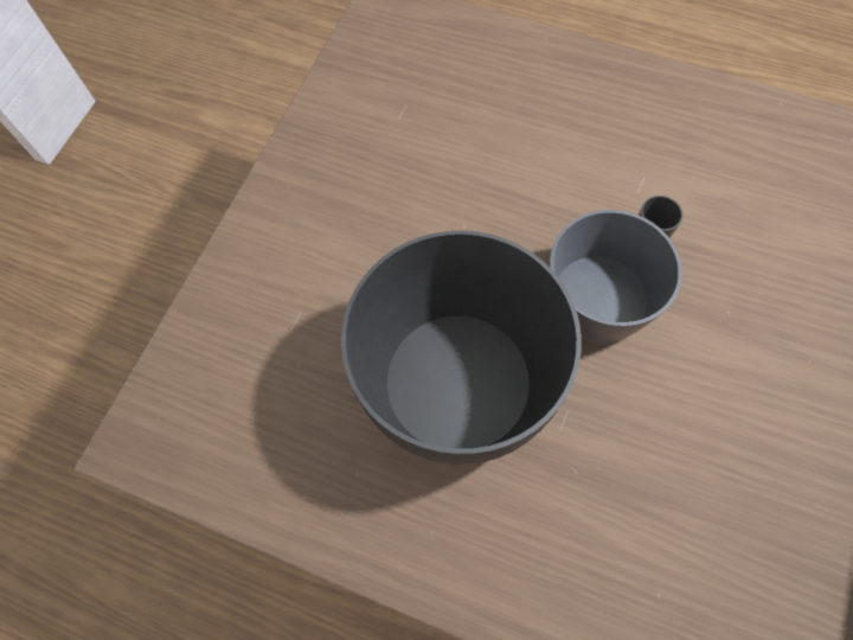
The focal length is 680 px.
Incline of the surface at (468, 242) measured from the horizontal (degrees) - 89°
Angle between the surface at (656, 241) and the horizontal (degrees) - 83°
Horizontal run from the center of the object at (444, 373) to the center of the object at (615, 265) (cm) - 22cm
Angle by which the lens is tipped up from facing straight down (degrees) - 23°
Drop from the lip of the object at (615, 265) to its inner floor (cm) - 9cm
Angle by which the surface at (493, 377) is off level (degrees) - 0°
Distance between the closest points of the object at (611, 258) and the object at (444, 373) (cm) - 2cm
